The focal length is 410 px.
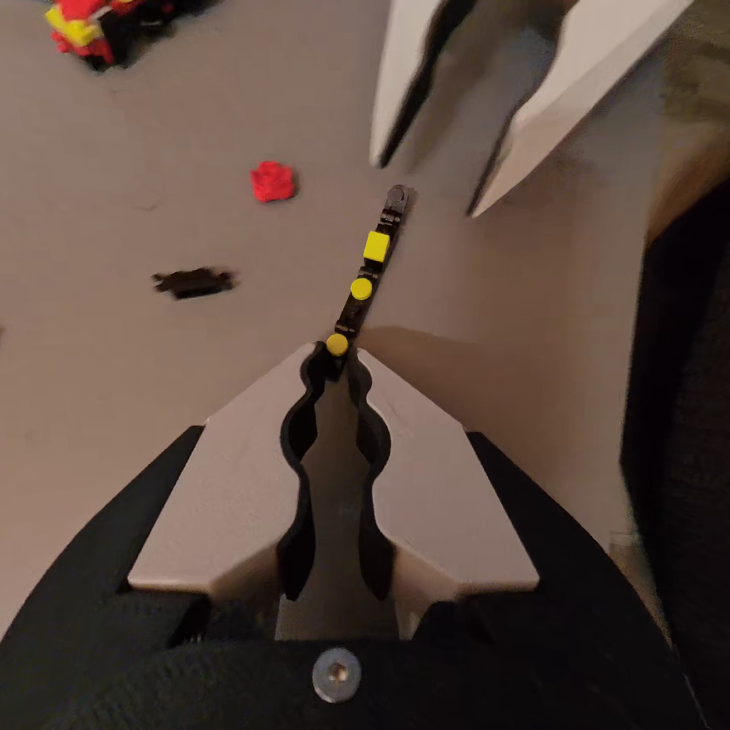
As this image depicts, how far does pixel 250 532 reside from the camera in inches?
2.71

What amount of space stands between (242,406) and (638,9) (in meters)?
0.136

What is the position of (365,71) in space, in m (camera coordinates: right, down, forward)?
(-0.001, -0.129, 0.194)

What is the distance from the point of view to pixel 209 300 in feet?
0.510

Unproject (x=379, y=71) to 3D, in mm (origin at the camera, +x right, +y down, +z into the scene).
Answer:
(5, -129, 195)

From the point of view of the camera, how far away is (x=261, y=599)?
0.066 metres

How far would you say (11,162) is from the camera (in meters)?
0.158

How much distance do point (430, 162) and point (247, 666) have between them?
0.190 m

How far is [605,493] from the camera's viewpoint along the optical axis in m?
0.158

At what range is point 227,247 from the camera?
0.532ft

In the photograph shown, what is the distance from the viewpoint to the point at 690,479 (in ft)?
0.480

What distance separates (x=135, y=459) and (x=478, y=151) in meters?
0.187

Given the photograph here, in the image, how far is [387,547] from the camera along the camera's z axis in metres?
0.069

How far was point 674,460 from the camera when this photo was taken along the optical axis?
15.3 centimetres

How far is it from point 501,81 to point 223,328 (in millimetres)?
170

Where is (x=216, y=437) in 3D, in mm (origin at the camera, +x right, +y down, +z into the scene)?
(-34, 17, 90)
